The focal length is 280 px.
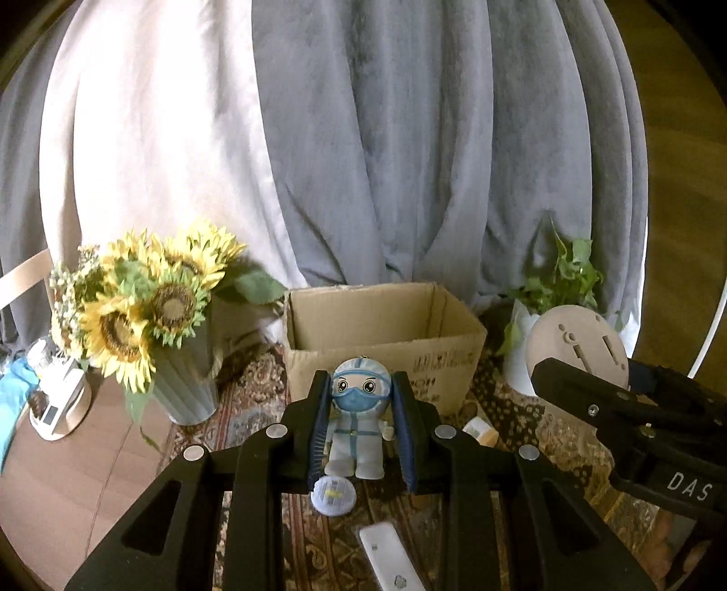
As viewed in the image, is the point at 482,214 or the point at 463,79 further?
the point at 482,214

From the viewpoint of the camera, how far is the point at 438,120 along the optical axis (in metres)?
0.333

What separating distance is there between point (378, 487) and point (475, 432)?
137mm

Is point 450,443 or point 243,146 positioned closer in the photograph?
point 450,443

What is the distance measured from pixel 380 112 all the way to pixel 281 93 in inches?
5.55

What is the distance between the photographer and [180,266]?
0.234m

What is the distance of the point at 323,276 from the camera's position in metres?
0.494

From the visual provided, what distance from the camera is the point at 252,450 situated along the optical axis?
69 millimetres

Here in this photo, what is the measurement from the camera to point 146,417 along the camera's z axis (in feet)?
1.054

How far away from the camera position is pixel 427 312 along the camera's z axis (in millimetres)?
443

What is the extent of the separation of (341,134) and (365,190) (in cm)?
8.2

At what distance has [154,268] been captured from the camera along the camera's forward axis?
21.5 centimetres

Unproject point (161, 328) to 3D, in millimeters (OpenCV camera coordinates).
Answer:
(-174, 17, 199)

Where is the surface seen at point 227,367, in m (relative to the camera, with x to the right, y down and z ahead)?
(-0.227, 0.100, 0.434)

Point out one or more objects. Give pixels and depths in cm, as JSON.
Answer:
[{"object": "masked figurine", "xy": [359, 423], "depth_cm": 10.6}, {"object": "open cardboard box", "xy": [382, 350], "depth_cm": 27.7}]

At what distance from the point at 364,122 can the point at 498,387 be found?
46.1 centimetres

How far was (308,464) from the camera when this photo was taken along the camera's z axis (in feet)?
0.228

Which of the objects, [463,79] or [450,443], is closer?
[450,443]
